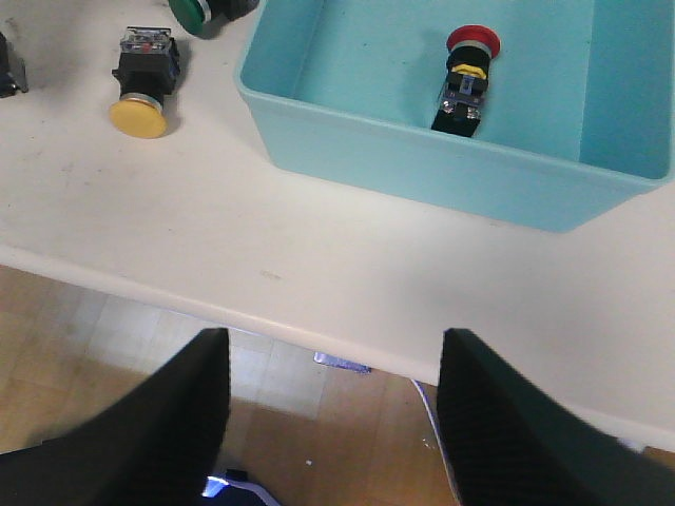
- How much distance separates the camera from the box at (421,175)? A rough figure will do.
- About 0.33 metres.
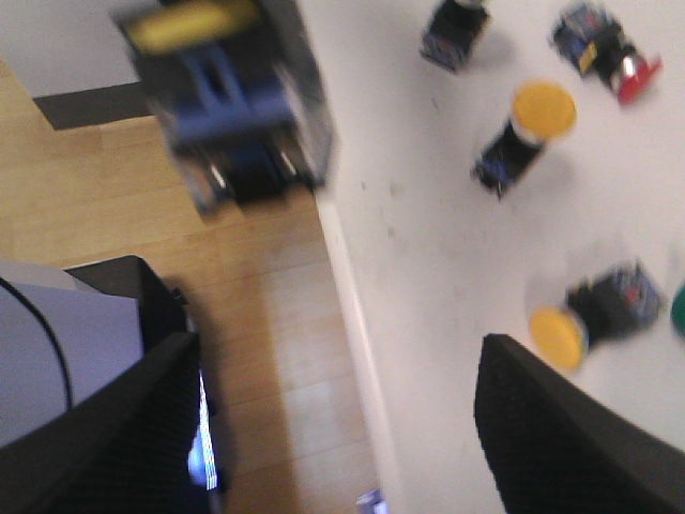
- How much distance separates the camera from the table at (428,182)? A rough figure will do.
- About 0.38 metres.
